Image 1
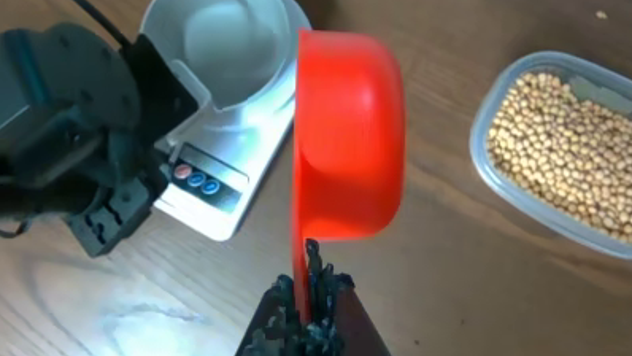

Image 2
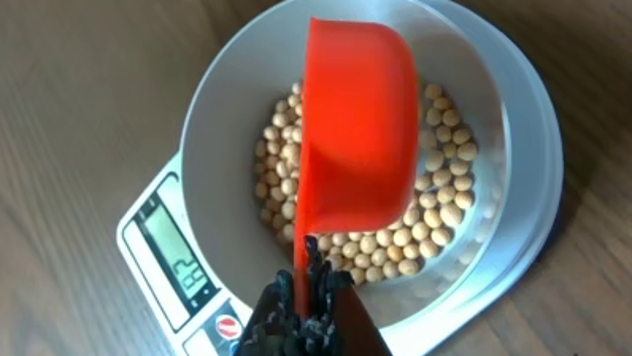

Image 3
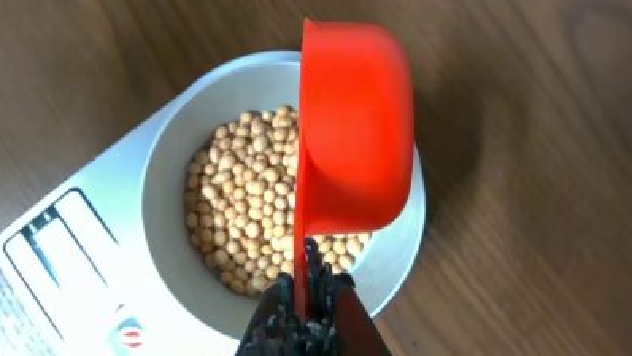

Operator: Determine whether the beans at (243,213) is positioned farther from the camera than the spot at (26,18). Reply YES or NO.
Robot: NO
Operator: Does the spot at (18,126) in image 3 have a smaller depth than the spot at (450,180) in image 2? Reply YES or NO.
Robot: NO
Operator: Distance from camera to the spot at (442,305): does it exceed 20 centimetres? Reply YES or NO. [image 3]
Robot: YES
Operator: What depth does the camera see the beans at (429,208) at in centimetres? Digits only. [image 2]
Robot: 19.7
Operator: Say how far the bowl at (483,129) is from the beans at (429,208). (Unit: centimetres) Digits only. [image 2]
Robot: 3.8
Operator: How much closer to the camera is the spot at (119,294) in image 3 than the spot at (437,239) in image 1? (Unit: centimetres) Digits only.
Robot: 17.5
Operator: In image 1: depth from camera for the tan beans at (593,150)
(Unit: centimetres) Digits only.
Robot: 39.5
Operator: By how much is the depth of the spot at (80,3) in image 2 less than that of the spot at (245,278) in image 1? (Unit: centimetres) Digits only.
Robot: 10.3
